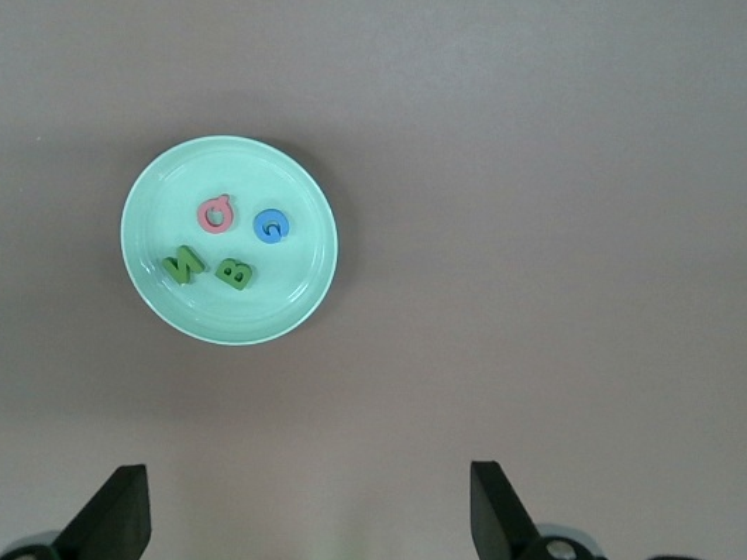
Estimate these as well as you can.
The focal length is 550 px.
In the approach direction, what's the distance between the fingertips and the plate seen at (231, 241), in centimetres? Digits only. 36.5
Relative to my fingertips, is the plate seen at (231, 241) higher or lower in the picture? higher
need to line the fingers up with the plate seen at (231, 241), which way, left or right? left
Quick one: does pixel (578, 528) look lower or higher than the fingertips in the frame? lower
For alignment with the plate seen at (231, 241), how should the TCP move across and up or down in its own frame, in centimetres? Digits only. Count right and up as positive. [-9.4, 4.8]
